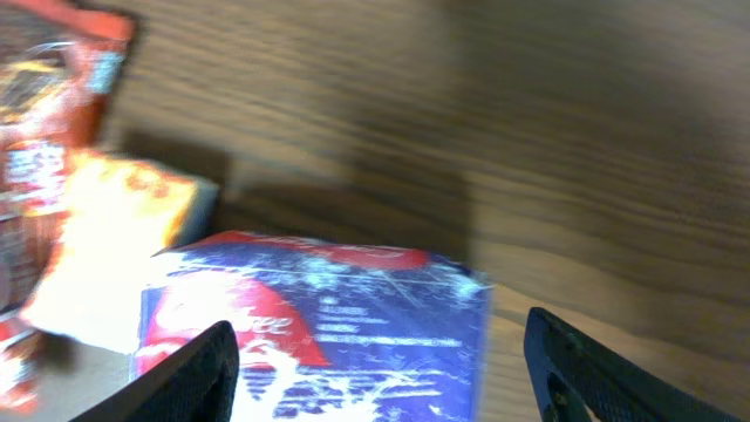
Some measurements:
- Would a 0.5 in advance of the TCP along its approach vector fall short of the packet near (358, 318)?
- Yes
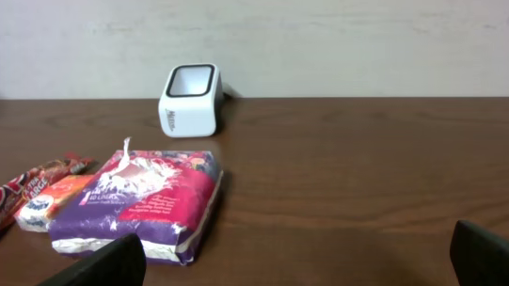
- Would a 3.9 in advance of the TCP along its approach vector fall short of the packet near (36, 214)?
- Yes
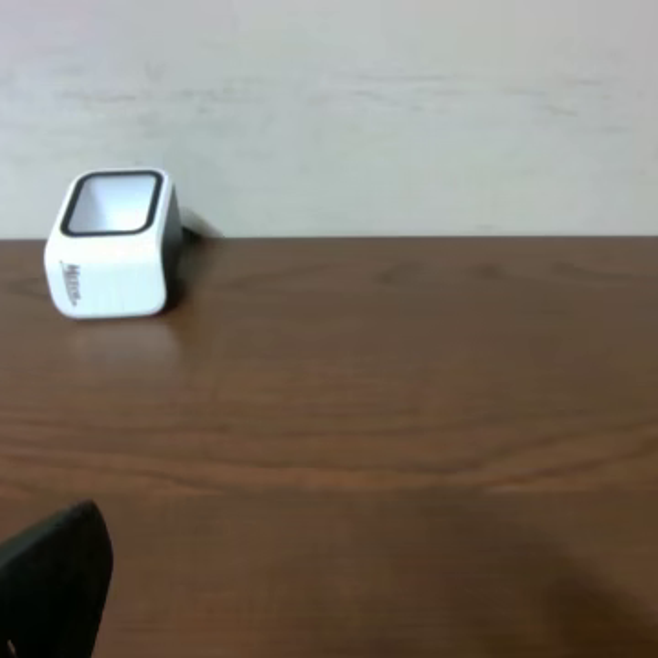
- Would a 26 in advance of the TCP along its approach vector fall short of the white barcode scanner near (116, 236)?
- No
